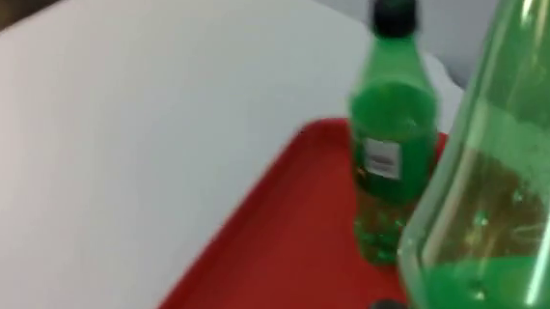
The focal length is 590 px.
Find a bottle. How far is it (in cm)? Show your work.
Position in the image: (393, 121)
Edges: (350, 126), (435, 126)
Apparent span = 435 − 350 = 85 px
Physical span ≈ 5.8 cm
Depth = focal length × physical span / apparent span = 590 × 5.8 / 85 = 40.3 cm
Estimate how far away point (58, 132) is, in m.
0.655
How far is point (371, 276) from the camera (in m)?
0.504
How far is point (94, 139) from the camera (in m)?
0.644
